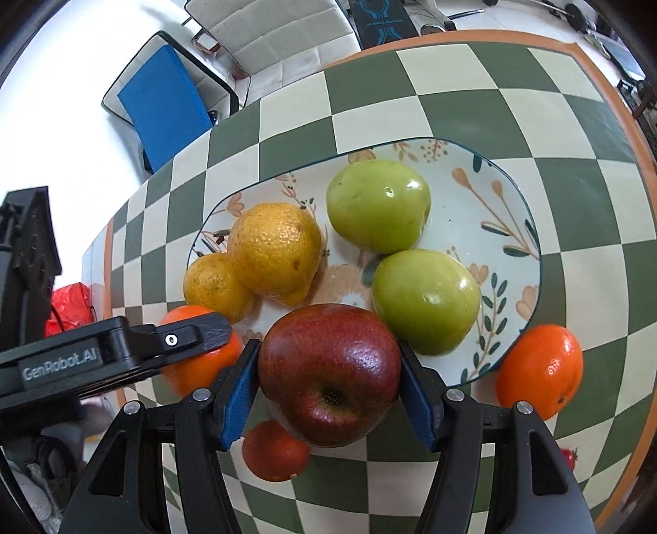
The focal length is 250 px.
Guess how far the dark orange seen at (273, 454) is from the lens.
around 0.151 m
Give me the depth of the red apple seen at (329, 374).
around 0.080 m
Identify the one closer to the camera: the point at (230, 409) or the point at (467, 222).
the point at (230, 409)
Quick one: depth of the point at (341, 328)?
around 0.090 m
